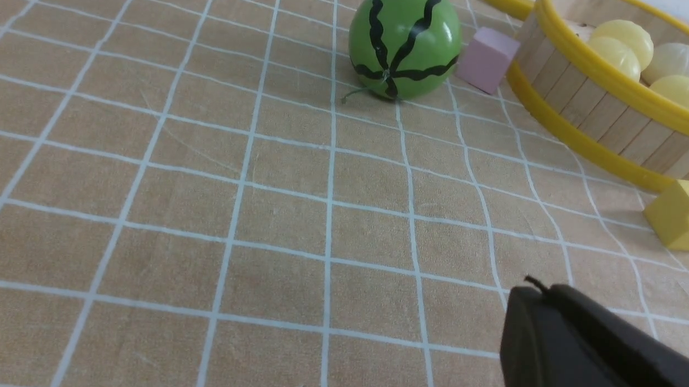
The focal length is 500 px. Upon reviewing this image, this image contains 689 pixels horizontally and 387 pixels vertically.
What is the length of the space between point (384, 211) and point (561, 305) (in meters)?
0.181

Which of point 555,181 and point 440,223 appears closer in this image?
point 440,223

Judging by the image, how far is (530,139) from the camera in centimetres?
38.5

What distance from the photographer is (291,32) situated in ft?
1.256

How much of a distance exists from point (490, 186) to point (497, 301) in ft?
0.298

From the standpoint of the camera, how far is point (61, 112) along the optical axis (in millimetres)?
257

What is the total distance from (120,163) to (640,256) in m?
0.318

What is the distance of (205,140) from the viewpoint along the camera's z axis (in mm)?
276

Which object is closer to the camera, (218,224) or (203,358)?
(203,358)

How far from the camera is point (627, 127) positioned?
14.60 inches

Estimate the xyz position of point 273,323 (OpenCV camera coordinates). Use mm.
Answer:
(-31, 56, 215)

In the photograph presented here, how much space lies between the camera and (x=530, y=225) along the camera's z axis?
31.2 cm

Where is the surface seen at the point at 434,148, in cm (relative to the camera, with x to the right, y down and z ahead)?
(6.1, -3.0, 33.8)

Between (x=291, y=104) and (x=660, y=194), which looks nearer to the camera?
(x=291, y=104)

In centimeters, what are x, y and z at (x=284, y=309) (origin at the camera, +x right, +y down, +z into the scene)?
(-2.7, 5.2, 22.1)

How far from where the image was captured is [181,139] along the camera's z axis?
27.1 centimetres

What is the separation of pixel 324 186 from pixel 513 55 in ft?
0.691

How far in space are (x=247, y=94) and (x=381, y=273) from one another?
14.5 cm

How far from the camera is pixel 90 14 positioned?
1.044 feet

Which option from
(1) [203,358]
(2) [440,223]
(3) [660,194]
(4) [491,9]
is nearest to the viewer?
(1) [203,358]

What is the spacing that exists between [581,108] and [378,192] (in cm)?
19.6

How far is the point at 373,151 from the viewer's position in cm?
31.4

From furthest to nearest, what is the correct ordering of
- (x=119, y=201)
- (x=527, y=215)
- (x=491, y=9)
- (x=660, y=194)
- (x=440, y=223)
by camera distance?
(x=491, y=9) → (x=660, y=194) → (x=527, y=215) → (x=440, y=223) → (x=119, y=201)
